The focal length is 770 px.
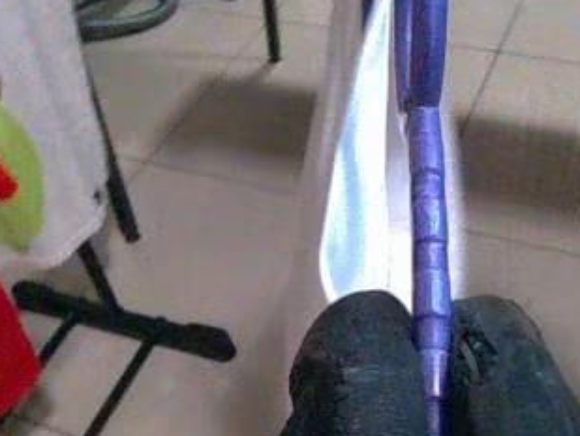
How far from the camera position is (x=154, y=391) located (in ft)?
3.60

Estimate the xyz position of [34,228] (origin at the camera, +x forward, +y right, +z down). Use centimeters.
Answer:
(97.5, -31.3, 1.5)

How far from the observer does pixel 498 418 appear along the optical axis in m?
0.07

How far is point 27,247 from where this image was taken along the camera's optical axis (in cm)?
99.5

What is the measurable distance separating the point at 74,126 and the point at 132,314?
327mm

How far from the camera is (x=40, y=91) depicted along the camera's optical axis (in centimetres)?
91.2

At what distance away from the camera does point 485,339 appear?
80mm

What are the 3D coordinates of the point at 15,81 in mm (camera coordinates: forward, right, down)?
(881, -300, -148)

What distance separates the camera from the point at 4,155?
893mm

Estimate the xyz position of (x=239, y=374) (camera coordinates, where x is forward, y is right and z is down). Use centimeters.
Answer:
(108.5, -7.0, 22.4)

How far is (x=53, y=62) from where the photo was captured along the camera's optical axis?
921mm

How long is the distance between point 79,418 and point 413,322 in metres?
1.09

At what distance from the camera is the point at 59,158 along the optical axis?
962 millimetres

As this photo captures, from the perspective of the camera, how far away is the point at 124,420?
42.30 inches

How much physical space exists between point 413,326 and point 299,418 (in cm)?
2.0
